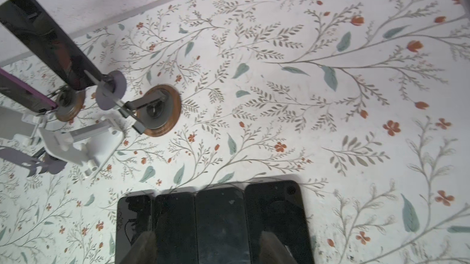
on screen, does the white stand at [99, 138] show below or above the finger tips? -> Above.
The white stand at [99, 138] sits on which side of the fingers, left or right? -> Left.
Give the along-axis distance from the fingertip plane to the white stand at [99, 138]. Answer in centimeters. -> ~28.5 cm.
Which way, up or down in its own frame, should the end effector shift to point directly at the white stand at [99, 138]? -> Down.
